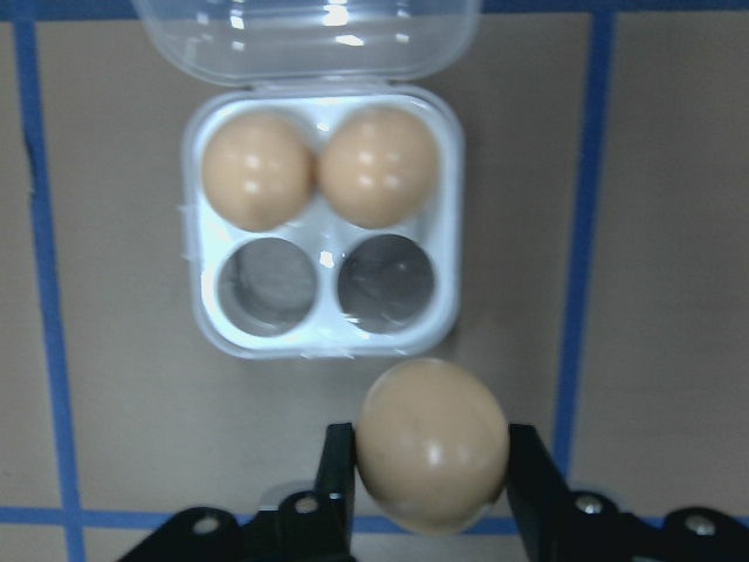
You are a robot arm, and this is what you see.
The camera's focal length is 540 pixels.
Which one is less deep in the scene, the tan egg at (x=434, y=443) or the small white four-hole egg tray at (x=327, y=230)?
the tan egg
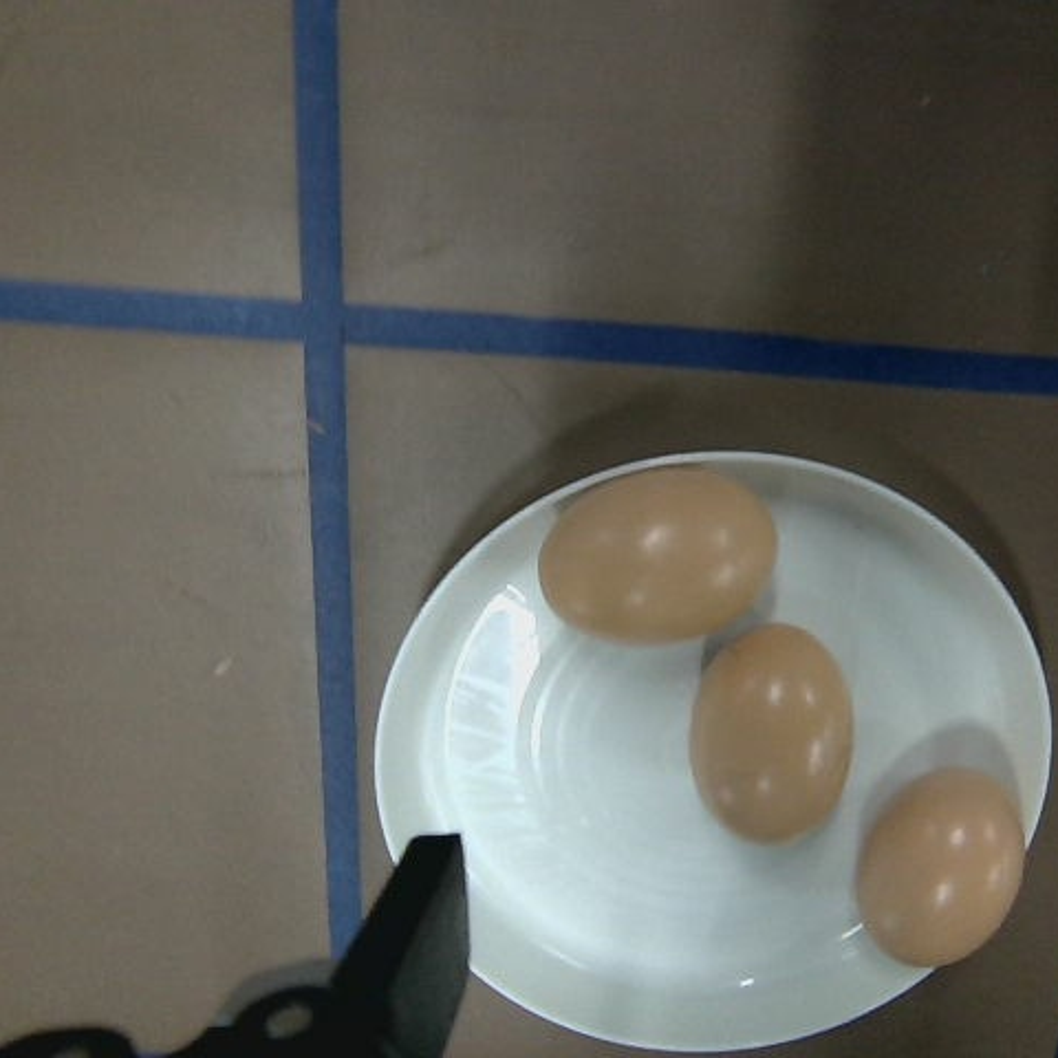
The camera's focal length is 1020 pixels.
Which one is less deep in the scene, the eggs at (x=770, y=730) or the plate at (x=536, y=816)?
the eggs
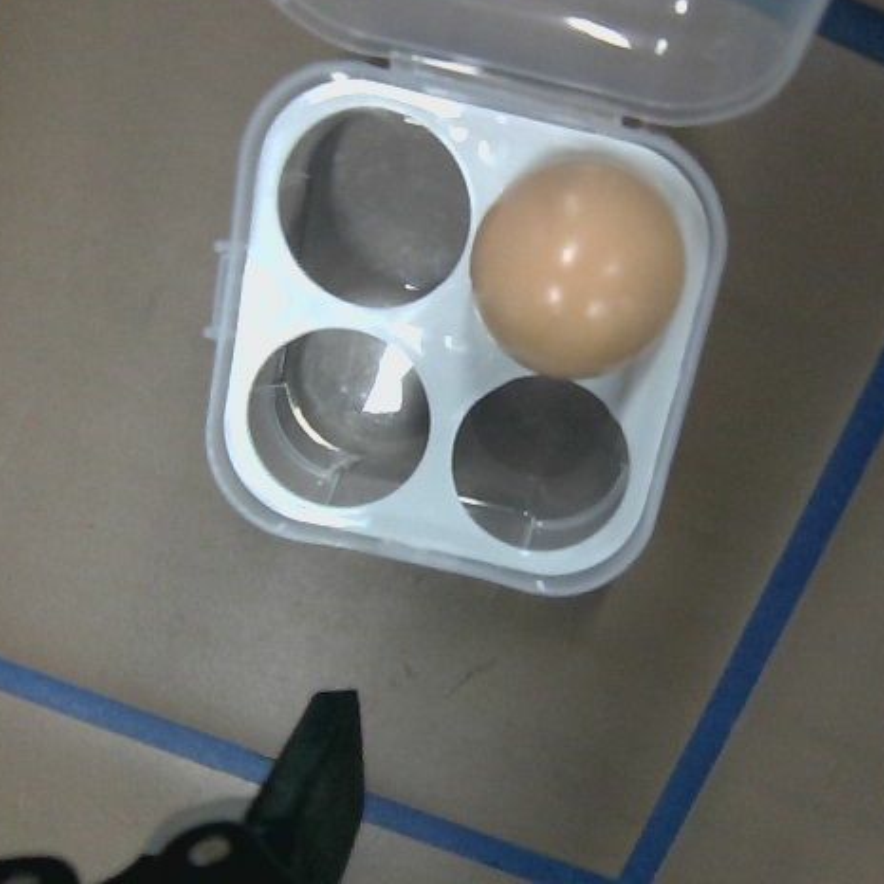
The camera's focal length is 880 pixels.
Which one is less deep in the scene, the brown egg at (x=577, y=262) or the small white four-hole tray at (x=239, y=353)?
the brown egg
